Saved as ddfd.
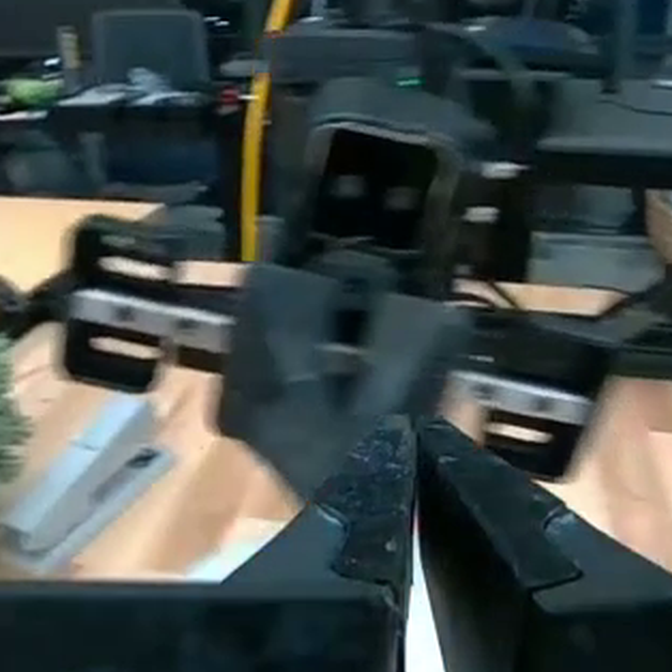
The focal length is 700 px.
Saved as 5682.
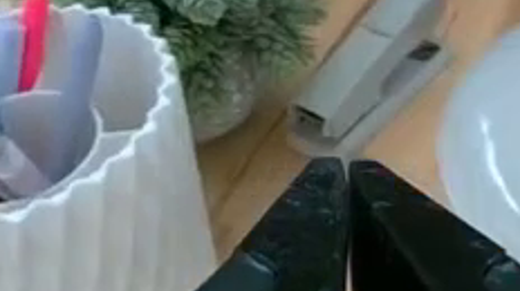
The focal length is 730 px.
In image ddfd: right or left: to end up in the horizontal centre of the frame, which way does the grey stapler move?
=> right
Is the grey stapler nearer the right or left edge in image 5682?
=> right
